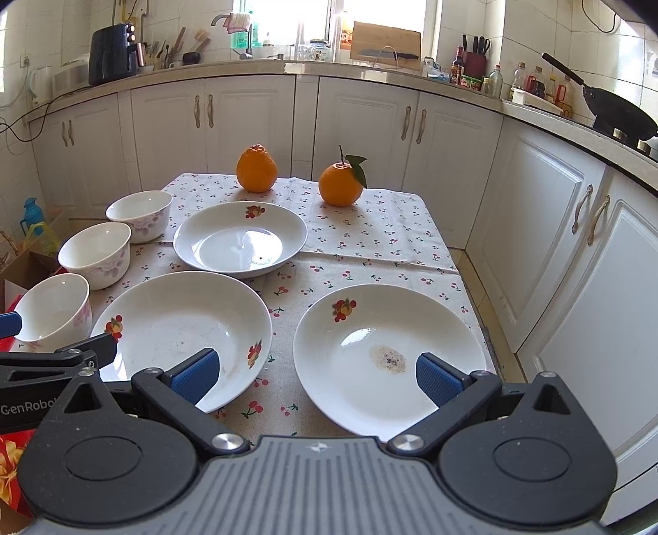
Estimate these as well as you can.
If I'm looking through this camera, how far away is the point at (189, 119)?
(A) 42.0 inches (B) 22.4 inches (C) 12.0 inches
A
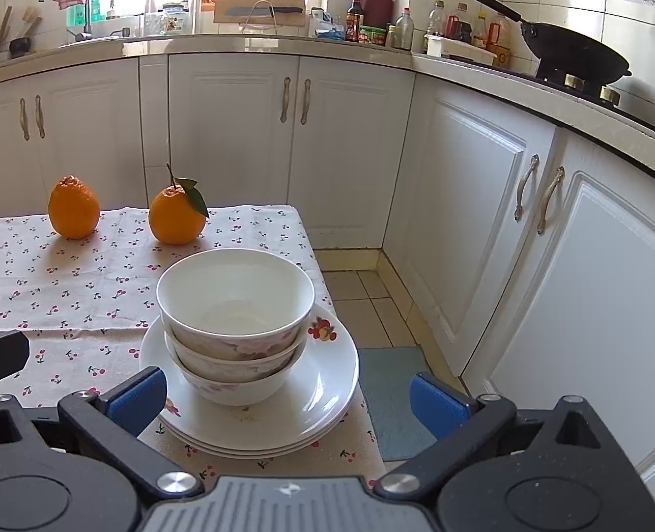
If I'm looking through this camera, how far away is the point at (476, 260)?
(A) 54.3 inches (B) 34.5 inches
B
